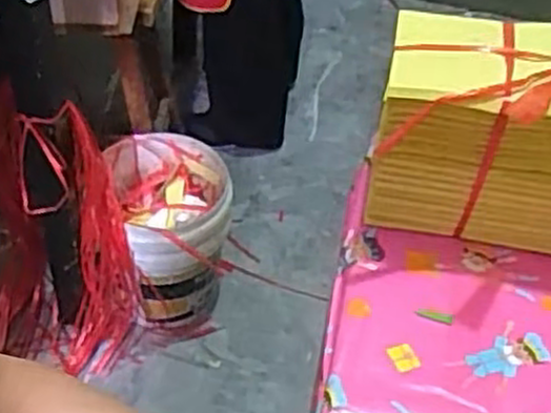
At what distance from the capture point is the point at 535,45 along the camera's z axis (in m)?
0.646

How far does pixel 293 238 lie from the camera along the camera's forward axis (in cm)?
166.6

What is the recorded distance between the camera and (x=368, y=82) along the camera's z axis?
200.2 cm

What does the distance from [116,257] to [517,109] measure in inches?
35.40

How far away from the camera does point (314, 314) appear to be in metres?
1.527

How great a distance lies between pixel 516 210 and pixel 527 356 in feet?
0.356

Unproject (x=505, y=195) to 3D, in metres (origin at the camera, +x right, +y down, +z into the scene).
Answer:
(0.165, -0.007, 0.627)

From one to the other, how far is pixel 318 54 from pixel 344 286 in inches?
59.19

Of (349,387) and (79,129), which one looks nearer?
(349,387)

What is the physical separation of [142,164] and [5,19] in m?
0.341

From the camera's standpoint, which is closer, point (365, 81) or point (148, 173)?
point (148, 173)

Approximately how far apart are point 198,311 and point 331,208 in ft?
1.296

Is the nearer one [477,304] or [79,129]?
[477,304]

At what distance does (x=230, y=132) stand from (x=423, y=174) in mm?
1200

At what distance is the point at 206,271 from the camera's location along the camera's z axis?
1.407 m

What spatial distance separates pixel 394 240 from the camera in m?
0.665

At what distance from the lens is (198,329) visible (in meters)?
1.480

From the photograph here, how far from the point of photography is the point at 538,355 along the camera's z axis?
0.597 metres

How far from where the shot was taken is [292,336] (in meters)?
1.495

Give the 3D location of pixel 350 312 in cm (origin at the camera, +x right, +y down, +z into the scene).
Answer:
(5.4, 7.8, 61.5)

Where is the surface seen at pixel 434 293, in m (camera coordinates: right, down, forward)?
(0.116, 0.065, 0.628)

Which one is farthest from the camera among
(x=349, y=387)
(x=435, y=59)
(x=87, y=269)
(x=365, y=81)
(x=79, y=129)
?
(x=365, y=81)

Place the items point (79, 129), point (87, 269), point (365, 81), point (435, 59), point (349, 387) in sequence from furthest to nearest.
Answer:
point (365, 81) > point (87, 269) > point (79, 129) > point (435, 59) > point (349, 387)
